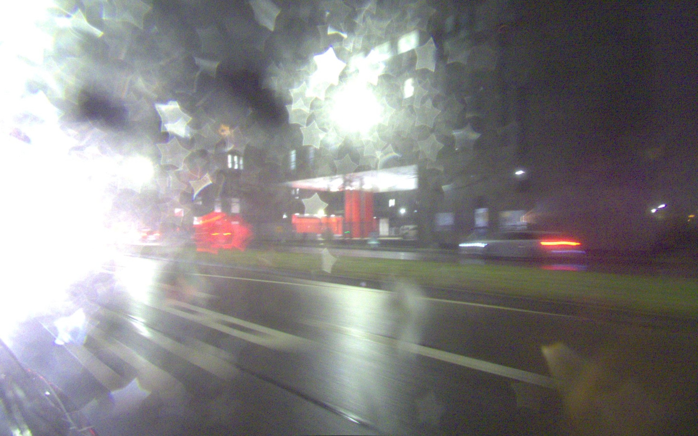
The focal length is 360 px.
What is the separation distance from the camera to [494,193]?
92.6 feet

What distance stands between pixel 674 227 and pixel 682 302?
4215 cm

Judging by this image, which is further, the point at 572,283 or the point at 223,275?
the point at 223,275

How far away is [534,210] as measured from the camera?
26362 mm

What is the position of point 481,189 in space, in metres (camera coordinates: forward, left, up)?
(28.90, -11.03, 2.12)

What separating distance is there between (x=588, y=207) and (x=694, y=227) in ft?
62.3

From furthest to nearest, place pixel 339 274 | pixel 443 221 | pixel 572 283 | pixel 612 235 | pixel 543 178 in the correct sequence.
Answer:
pixel 443 221 > pixel 543 178 > pixel 612 235 > pixel 339 274 > pixel 572 283

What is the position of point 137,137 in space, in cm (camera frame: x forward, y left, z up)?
(7875, 4481, 1673)

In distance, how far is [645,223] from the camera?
876 inches

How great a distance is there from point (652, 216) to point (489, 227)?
9.78 meters

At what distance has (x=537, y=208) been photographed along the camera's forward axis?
26.2m

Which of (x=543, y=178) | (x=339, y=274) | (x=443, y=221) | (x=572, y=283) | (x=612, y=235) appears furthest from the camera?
(x=443, y=221)

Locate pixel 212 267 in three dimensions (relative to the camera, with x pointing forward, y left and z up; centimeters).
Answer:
(1279, 464, -175)

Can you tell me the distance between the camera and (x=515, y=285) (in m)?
7.82

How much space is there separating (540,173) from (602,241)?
233 inches

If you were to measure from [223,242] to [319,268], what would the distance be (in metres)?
26.7

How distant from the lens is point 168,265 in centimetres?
1386

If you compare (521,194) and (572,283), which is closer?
(572,283)

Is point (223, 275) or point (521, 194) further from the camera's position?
point (521, 194)

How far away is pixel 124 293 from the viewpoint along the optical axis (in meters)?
24.1

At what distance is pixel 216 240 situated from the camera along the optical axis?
35.2 meters

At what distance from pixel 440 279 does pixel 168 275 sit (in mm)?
8023

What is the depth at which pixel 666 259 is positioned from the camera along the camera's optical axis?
60.9 ft
